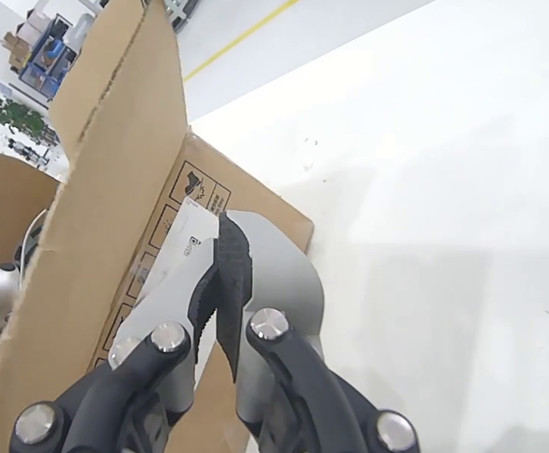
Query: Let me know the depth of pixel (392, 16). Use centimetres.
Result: ~157.0 centimetres
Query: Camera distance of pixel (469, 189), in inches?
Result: ~10.8 inches
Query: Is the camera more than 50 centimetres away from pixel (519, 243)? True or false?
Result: false
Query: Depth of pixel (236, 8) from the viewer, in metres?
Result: ~3.338 metres
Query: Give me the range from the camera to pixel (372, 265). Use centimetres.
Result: ~30.1 centimetres
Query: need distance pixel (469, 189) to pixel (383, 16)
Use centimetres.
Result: ~162.9 centimetres
